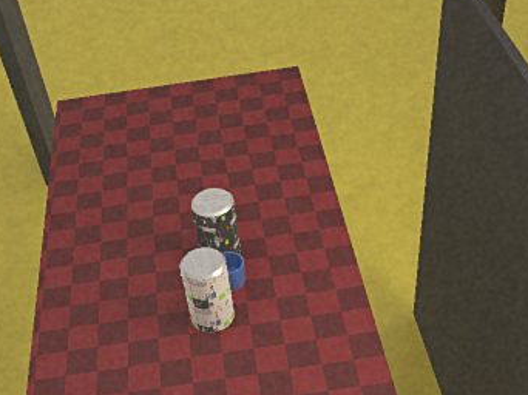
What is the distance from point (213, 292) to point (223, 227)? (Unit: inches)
5 in
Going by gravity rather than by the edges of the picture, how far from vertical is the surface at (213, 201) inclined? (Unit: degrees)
90°
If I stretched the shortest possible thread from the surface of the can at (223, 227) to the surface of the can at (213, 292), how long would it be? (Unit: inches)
3 in
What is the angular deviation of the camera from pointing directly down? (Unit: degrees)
50°
